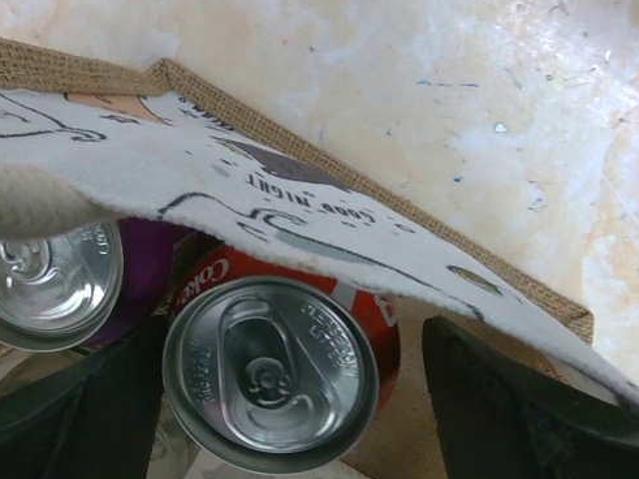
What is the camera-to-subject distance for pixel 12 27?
22.2cm

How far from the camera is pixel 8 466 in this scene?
0.207 feet

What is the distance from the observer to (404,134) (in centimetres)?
21.7

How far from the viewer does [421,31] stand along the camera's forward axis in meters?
0.21

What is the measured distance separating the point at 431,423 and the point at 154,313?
0.533ft

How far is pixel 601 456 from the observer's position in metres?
0.06

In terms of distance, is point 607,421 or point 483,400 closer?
point 607,421

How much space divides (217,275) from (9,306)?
0.185 ft

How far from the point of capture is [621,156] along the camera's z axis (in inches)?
8.31

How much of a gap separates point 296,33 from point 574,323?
0.17m

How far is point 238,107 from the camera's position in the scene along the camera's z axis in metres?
0.22

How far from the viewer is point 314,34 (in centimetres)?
21.1

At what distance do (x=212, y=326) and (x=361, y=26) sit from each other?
14.6cm

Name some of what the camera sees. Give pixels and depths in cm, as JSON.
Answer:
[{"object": "purple can", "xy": [25, 284], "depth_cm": 12.3}, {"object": "red can", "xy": [271, 375], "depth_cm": 11.9}]

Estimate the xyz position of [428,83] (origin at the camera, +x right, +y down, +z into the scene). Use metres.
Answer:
(0.044, -0.063, 0.212)

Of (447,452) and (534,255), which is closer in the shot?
(447,452)

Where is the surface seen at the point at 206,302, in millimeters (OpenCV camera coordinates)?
(-26, 15, 117)

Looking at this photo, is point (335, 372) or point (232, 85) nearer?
point (335, 372)
